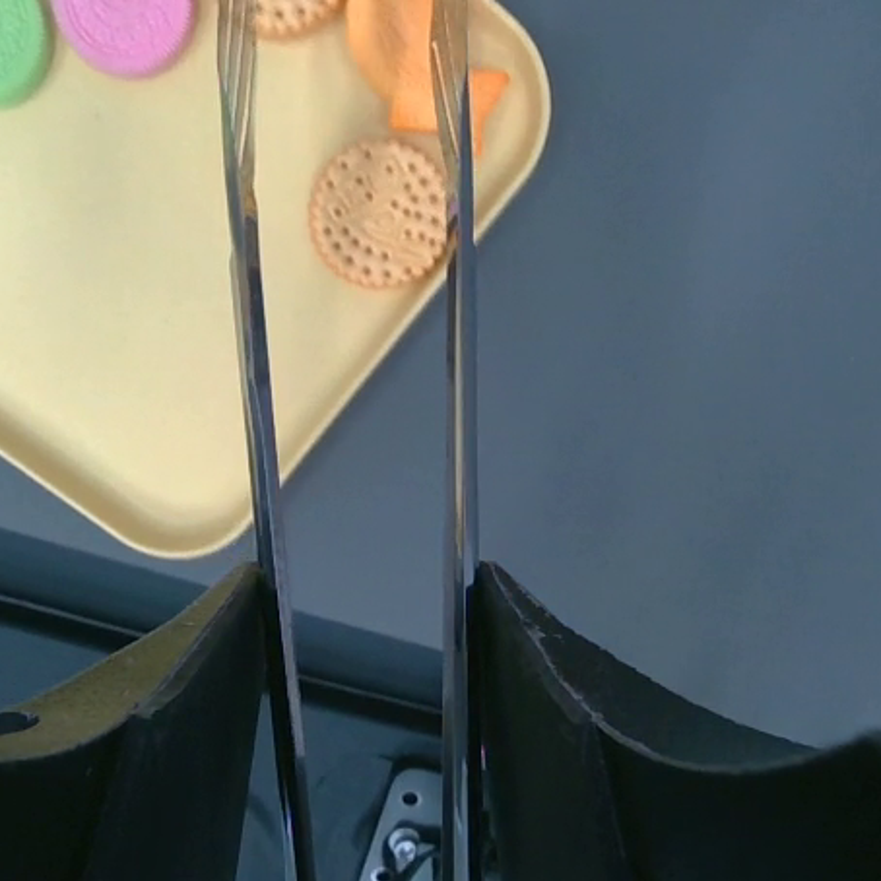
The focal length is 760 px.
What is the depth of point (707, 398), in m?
0.28
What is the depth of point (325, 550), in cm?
29.6
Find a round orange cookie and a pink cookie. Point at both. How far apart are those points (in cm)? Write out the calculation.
Round orange cookie: pixel (377, 202), depth ~ 24.9 cm
Pink cookie: pixel (123, 37), depth ~ 24.0 cm
Offset in the image plane ~ 9.5 cm
Depth offset = 24.9 - 24.0 = 0.9 cm
Total distance = sqrt(offset in the image plane**2 + depth offset**2) = sqrt(9.5**2 + 0.9**2) = 9.5 cm
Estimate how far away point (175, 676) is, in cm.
8.7
